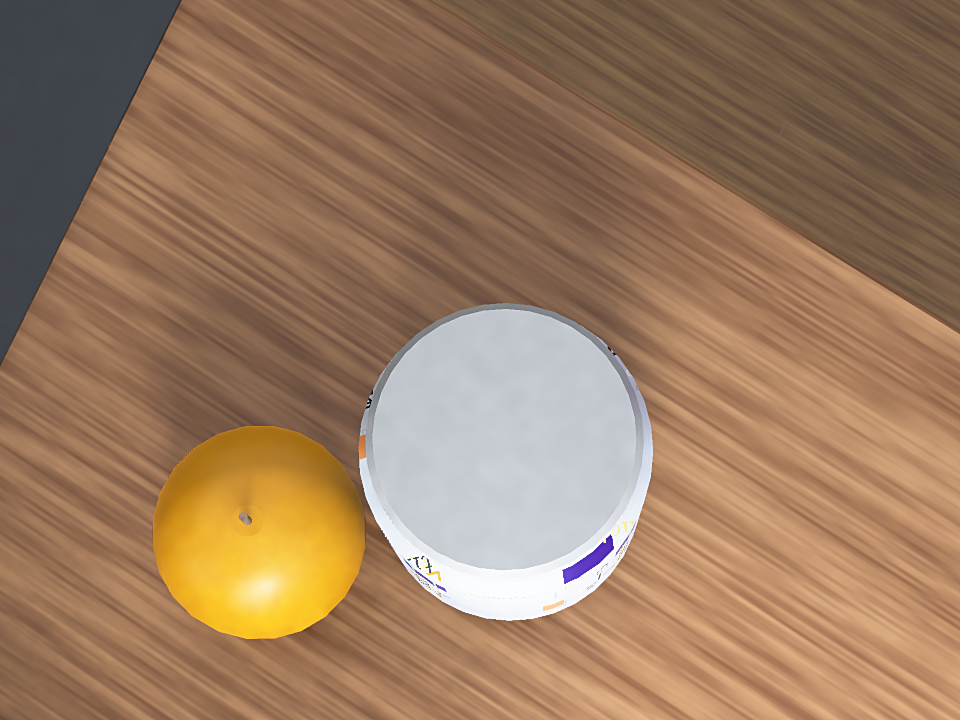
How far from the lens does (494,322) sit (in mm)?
626

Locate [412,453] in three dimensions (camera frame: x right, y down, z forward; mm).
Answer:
(-17, 24, 621)

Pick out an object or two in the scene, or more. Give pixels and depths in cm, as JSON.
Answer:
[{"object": "jar", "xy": [506, 460], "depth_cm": 62.0}]

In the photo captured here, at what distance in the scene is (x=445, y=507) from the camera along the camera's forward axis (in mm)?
618

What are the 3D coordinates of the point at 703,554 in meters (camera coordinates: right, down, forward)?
(0.067, 0.059, 0.724)

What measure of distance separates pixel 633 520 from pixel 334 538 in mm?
93

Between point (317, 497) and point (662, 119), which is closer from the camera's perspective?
point (317, 497)

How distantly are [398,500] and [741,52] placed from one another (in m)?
0.93

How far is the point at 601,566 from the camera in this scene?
651mm

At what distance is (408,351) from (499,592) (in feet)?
0.22

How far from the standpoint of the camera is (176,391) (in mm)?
738

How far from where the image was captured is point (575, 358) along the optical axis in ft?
2.05

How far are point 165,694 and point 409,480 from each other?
0.475 feet

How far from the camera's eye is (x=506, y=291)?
2.429 ft

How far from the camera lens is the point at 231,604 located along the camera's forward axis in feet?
2.22

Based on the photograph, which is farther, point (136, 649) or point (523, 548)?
point (136, 649)

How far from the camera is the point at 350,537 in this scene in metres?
0.69

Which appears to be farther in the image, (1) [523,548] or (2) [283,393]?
(2) [283,393]
